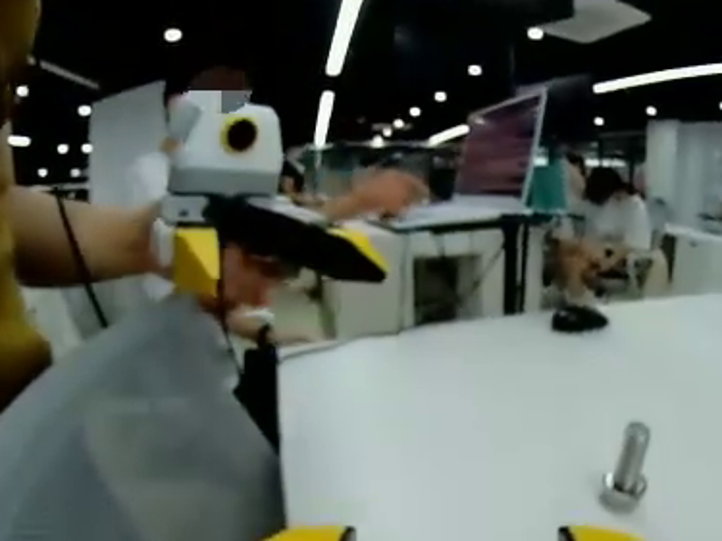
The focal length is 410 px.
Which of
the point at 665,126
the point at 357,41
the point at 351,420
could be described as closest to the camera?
the point at 351,420

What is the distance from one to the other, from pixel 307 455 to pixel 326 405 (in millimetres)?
88

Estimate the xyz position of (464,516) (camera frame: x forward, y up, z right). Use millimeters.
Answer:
(237, -169, 67)

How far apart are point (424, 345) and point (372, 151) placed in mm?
4374

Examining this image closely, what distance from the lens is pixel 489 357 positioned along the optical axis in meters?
0.51

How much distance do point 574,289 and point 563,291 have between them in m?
0.08

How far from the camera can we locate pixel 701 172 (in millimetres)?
3686

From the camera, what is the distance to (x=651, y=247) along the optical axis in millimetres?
1973

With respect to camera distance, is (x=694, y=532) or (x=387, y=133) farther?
(x=387, y=133)

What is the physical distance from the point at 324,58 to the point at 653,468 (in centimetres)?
434.7

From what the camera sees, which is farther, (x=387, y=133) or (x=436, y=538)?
(x=387, y=133)

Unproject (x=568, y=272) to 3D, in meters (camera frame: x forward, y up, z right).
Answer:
(2.237, 0.022, 1.240)

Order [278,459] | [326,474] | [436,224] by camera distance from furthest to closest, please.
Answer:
[436,224]
[278,459]
[326,474]

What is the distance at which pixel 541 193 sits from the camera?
1.99m

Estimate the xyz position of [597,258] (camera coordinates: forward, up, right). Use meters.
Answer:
(2.109, 0.115, 1.369)

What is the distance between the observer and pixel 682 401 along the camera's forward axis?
332 millimetres

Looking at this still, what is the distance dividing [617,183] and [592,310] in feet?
6.89

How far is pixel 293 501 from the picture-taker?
272 millimetres

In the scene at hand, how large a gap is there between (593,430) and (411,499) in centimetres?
19.2

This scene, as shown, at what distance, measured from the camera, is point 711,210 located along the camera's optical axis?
3.47 m

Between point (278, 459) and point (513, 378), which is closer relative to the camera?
point (278, 459)

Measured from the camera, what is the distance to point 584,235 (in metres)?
2.32

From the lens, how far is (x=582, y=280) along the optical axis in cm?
218.1
